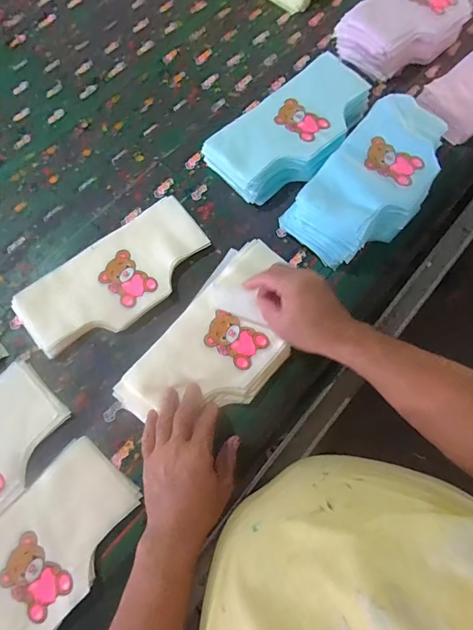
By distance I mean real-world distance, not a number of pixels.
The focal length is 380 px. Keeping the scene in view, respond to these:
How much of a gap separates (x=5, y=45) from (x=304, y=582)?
3.316 ft

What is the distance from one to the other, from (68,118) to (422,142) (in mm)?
606

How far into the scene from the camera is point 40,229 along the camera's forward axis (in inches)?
24.69

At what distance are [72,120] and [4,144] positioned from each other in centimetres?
12.4

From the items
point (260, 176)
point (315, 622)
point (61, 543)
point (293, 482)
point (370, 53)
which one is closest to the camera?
point (315, 622)

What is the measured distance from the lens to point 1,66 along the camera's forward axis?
745 mm

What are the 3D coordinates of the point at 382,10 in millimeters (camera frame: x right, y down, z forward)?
(264, -549, 688)

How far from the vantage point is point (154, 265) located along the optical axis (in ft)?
1.90

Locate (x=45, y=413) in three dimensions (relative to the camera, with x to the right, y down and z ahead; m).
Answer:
(-0.259, 0.133, 0.517)

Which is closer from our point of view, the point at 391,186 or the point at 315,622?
the point at 315,622

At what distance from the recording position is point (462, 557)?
0.25 m

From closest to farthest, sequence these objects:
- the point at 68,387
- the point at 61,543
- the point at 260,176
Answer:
1. the point at 61,543
2. the point at 68,387
3. the point at 260,176

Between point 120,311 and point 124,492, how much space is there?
244mm

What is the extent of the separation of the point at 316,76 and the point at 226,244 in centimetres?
33.7

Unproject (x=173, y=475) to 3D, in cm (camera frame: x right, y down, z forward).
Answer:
(-7.0, 17.8, 42.3)

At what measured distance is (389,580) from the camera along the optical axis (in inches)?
10.27

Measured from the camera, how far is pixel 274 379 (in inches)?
21.69

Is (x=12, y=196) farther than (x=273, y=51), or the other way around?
(x=273, y=51)

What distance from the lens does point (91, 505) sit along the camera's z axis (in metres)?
0.47

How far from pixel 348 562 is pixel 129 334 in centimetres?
40.2

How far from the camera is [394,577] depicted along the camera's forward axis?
0.26 m

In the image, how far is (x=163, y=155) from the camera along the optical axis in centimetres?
66.6
